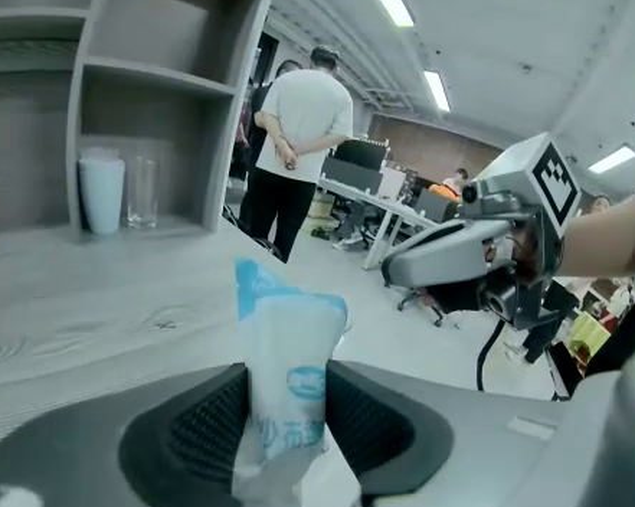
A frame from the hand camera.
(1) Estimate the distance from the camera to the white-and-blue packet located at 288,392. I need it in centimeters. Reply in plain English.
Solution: Roughly 9.3 cm from the viewpoint.
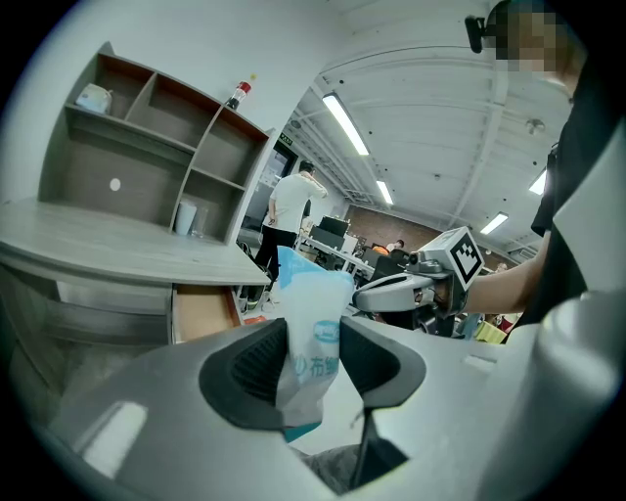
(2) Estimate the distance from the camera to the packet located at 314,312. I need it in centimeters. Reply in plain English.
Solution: Roughly 10.4 cm from the viewpoint.
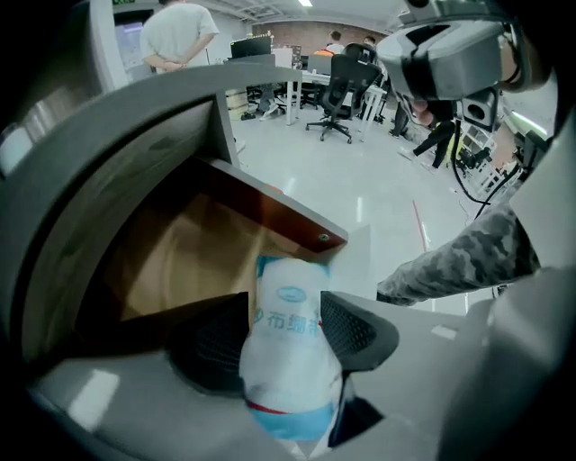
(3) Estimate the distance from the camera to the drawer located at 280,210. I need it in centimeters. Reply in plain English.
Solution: Roughly 13.6 cm from the viewpoint.
